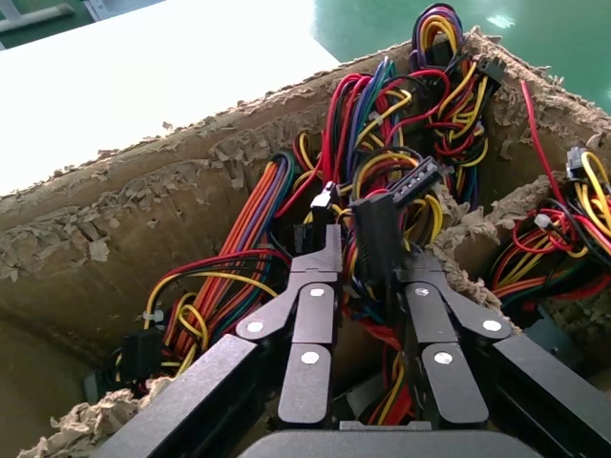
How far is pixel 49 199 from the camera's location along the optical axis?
0.186 m

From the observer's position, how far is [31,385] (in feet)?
0.666

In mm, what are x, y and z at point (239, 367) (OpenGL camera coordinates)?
(-14, -29, -89)

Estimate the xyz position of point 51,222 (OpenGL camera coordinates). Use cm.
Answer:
(-11.1, 0.3, -19.0)

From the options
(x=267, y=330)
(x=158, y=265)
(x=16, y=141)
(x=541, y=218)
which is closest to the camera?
(x=267, y=330)

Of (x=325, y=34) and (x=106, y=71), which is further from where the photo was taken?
(x=325, y=34)

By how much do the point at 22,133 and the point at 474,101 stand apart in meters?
0.666

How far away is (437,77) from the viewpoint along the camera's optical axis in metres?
0.197

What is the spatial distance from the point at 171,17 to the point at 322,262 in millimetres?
818

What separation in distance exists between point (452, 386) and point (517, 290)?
129 millimetres

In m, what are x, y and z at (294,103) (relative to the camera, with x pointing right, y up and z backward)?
(-0.005, 0.062, -0.208)

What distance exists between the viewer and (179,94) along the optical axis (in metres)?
0.654

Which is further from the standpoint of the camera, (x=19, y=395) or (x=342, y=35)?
(x=342, y=35)

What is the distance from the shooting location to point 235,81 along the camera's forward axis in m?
0.657

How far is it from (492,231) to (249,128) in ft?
0.407

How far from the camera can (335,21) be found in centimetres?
187.6

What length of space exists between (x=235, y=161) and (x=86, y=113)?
0.550m

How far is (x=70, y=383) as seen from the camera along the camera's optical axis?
229 millimetres

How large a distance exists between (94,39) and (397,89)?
768 millimetres

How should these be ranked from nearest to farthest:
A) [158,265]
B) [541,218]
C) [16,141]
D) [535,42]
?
[541,218] → [158,265] → [16,141] → [535,42]

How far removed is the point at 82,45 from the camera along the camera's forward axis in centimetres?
77.0

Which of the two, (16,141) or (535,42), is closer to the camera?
(16,141)

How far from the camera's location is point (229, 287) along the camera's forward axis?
0.657ft
